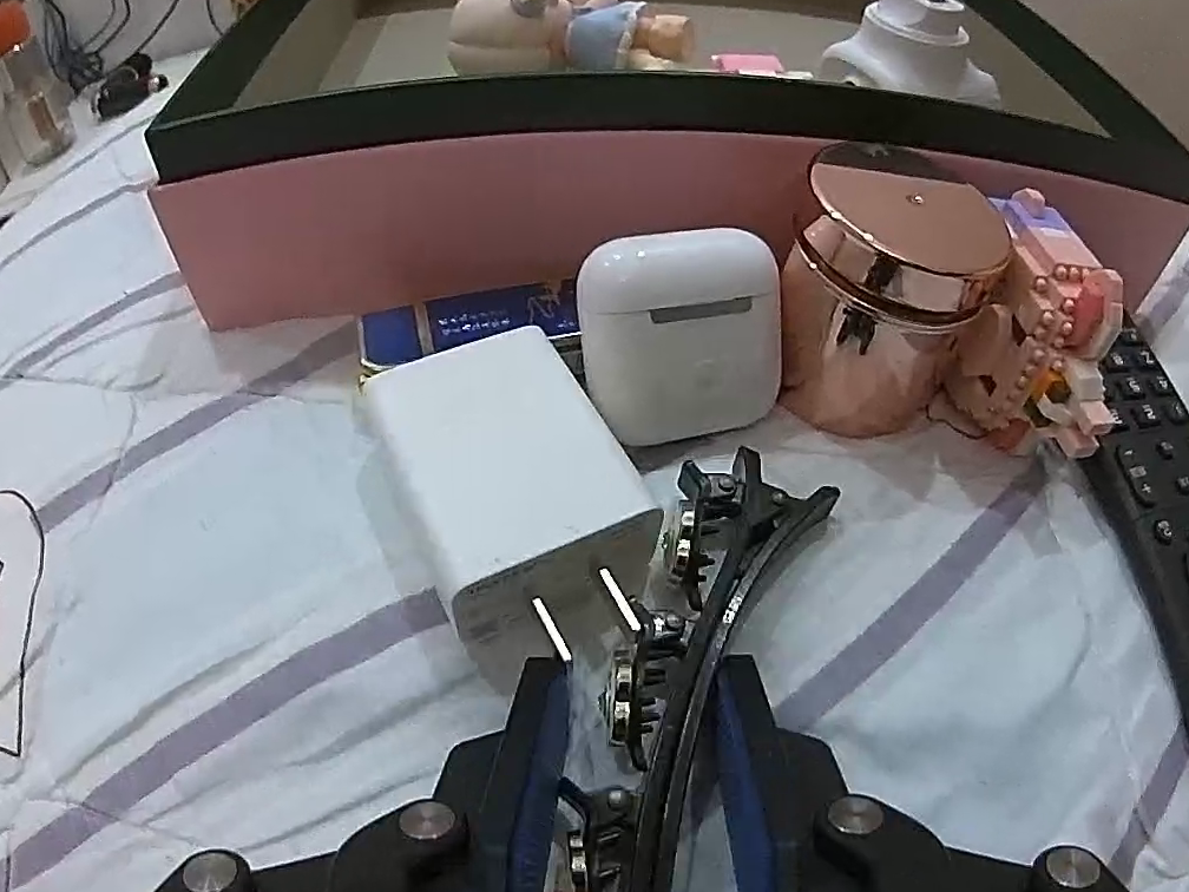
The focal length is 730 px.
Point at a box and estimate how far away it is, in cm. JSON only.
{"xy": [650, 238], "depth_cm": 13.8}
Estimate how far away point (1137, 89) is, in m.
1.182
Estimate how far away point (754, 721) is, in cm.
9.8
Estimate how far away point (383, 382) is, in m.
0.131
